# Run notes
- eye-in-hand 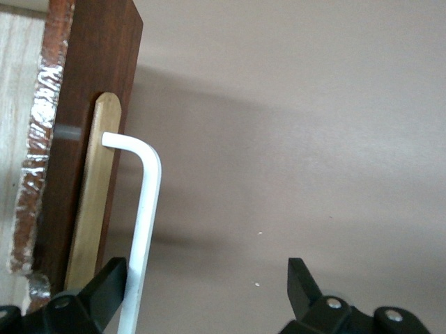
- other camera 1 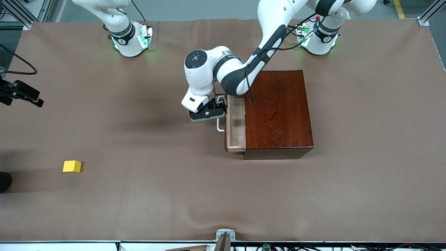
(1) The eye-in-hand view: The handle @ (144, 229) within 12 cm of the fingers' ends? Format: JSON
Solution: {"result": true}
